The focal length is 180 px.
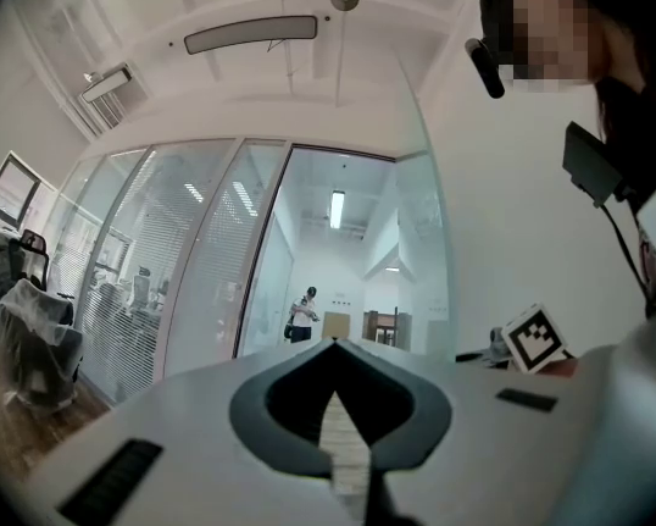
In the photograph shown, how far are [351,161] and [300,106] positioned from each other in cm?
165.7

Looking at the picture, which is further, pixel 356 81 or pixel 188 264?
pixel 356 81

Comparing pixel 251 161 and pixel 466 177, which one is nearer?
pixel 466 177

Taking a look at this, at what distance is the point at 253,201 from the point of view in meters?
1.16

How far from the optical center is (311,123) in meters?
1.40

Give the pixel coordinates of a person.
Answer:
[303, 310]

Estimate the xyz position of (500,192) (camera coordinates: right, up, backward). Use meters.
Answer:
(0.843, 0.332, -0.645)

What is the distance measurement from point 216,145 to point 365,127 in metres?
1.36

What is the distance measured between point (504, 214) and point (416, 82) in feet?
7.68

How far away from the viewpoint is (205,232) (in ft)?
3.56

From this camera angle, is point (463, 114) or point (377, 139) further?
point (377, 139)

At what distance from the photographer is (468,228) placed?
862mm

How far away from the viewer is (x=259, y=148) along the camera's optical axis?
1.32m

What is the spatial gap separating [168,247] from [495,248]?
191.2 centimetres

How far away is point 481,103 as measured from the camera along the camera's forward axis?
2.305 ft

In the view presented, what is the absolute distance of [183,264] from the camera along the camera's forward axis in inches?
39.93

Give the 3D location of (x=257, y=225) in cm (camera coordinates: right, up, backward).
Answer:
(-44.5, 23.4, -111.1)

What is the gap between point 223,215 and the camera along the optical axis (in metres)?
1.12
